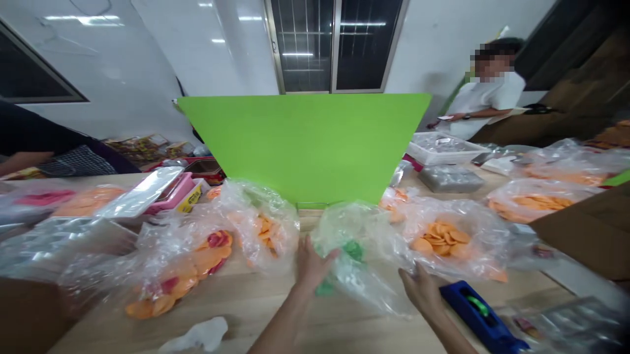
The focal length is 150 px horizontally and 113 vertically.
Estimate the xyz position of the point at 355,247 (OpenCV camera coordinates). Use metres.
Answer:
(0.133, 0.337, 0.550)

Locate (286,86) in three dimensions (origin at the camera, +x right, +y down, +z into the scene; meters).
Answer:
(-0.333, -1.232, 1.602)

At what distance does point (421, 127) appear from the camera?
1.813 m

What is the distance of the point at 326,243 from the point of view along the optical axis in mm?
421

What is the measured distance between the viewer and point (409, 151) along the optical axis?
3.430 feet

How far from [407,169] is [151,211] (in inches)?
51.39

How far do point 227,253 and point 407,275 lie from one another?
0.579 meters

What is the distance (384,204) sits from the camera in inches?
27.02

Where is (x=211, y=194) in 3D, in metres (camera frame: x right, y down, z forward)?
(-0.511, 0.116, 0.740)

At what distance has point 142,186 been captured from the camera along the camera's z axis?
2.400 ft

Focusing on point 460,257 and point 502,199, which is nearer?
point 460,257

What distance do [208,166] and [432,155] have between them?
137.7 cm

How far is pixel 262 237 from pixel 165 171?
2.375ft

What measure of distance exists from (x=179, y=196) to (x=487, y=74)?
2.164 metres

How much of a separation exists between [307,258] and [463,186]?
3.025 feet

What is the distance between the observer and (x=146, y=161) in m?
2.081

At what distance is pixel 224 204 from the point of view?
498mm

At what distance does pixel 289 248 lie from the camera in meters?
0.468

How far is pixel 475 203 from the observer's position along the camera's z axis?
1.945 ft

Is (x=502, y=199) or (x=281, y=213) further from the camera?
(x=502, y=199)
